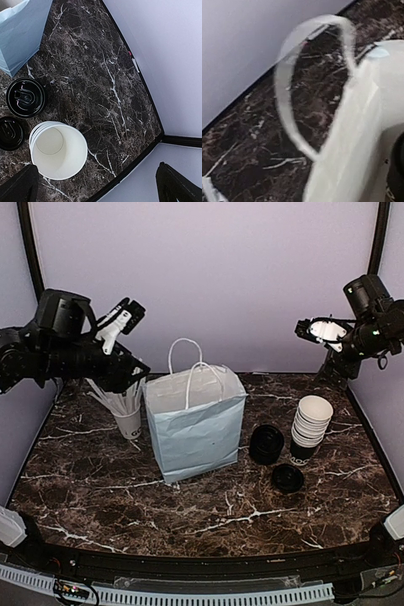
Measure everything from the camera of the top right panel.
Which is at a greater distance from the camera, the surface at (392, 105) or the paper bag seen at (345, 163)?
The more distant is the surface at (392, 105).
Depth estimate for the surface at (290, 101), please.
61 cm, roughly.
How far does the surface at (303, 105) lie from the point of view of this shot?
59 cm, roughly.
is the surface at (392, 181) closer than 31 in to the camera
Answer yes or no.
yes
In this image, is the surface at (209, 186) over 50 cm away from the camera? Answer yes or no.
no
